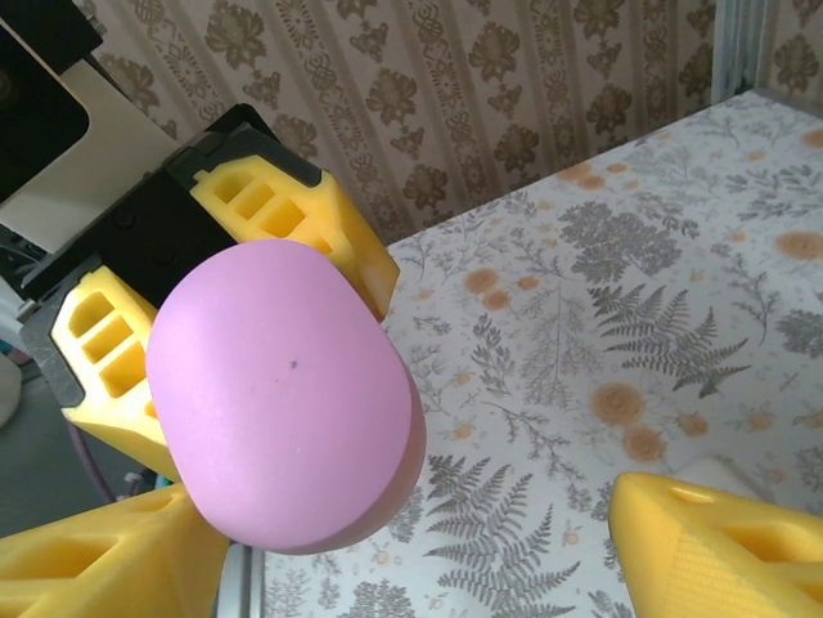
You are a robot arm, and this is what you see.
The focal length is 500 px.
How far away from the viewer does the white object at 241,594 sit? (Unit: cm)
40.4
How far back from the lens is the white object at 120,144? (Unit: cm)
14.8
